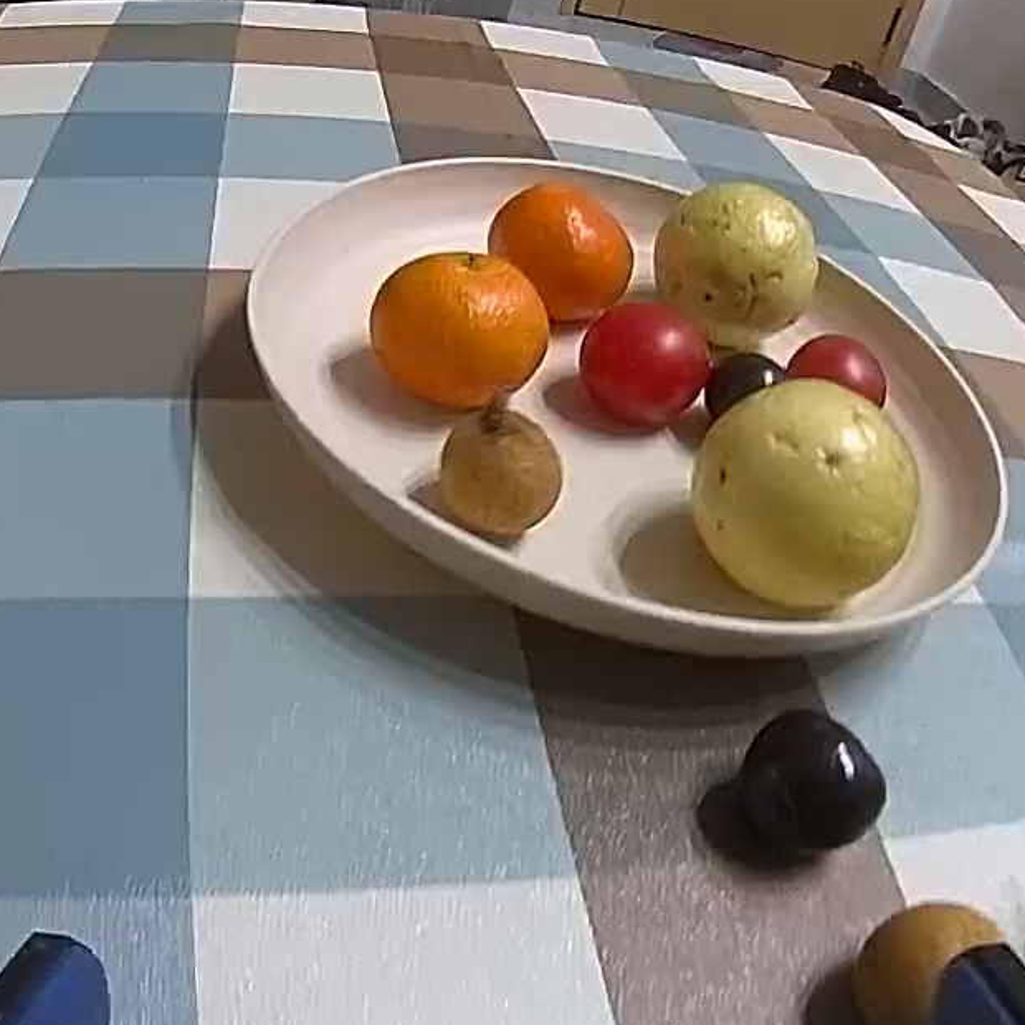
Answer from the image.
Let's figure out how wide the red tomato seen at 643,361 is.
Approx. 3.6 cm

How much distance separates the camera from the red tomato seen at 643,361?
Approx. 27.8 cm

What's the z-distance of the plate from the camera?
Approx. 29.3 cm

